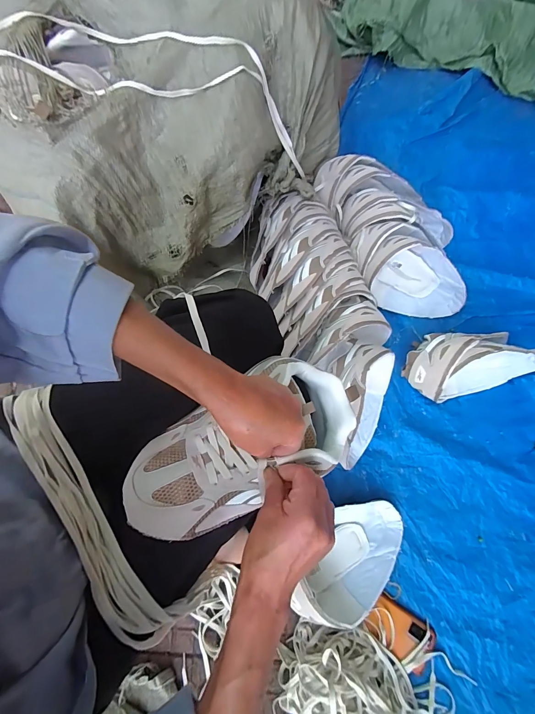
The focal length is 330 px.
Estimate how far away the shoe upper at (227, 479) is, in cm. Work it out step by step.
Endpoints: (124, 506), (345, 391)
True span ≈ 25.9 cm
Span in pixels = √((345 − 124)² + (506 − 391)²) = 249 px
Depth = focal length × true span / span in pixels = 330 × 25.9 / 249 = 34.3 cm
